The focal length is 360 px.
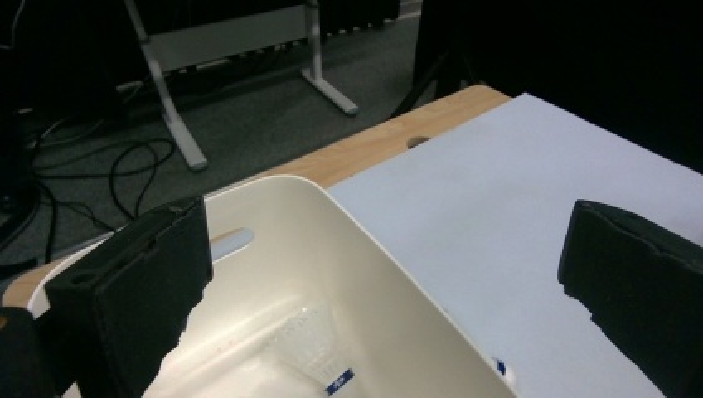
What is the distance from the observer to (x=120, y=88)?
181.9cm

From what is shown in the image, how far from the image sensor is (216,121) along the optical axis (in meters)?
1.730

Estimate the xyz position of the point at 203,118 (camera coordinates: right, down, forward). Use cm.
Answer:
(-71.6, -39.3, 174.3)

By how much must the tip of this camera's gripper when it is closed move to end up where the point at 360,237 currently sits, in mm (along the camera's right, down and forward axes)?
(-4, 18, 122)

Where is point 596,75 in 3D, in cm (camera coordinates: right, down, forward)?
(73.6, -37.1, 106.7)

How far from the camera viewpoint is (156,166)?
1.492 m

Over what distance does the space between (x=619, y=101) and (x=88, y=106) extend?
6.428 ft

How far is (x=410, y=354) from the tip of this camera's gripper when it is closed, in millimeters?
162

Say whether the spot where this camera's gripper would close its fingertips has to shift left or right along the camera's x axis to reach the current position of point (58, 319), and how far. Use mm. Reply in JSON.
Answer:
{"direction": "left", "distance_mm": 54}

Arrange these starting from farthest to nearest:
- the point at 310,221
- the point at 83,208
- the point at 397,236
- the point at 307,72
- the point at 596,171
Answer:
1. the point at 307,72
2. the point at 83,208
3. the point at 596,171
4. the point at 397,236
5. the point at 310,221

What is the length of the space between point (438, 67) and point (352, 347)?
1.506 m

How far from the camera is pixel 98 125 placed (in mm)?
1691

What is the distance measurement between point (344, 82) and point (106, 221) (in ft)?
4.401

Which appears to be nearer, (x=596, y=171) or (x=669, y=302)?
(x=669, y=302)

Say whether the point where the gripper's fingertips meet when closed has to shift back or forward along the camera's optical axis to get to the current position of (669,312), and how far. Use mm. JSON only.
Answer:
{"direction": "back", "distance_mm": 49}

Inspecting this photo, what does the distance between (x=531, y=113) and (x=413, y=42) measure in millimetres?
2062

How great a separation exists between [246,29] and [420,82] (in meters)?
0.844

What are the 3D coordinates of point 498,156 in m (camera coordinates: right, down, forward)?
(0.217, -0.063, 0.526)

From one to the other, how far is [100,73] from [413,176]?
150.5cm

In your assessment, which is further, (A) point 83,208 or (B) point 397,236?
(A) point 83,208

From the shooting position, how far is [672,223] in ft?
1.446

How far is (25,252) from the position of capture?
118.5cm

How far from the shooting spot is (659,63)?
0.906 meters

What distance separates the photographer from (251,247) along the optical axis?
29.6 cm

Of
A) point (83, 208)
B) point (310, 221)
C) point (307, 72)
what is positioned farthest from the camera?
point (307, 72)

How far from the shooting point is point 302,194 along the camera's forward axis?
270mm

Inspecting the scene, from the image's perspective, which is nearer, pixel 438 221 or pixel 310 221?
pixel 310 221
